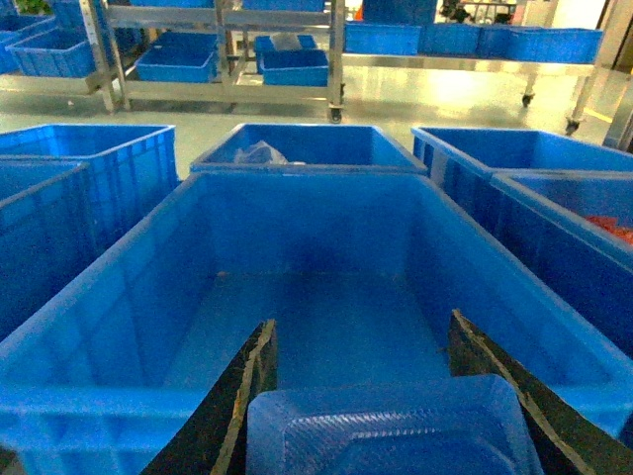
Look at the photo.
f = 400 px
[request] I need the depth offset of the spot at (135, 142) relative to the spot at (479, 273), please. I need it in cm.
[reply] ~40.8 cm.
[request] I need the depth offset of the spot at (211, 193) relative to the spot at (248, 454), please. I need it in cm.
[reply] ~48.6 cm.
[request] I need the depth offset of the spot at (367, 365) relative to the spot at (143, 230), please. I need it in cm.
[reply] ~8.7 cm.
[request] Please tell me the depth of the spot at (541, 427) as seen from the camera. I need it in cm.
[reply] ~6.3 cm.
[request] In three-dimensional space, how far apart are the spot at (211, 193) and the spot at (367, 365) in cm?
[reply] ~30.9 cm.
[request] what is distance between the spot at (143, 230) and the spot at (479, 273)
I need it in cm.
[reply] ~29.4 cm.
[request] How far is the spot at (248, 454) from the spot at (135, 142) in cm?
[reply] ~80.2 cm.
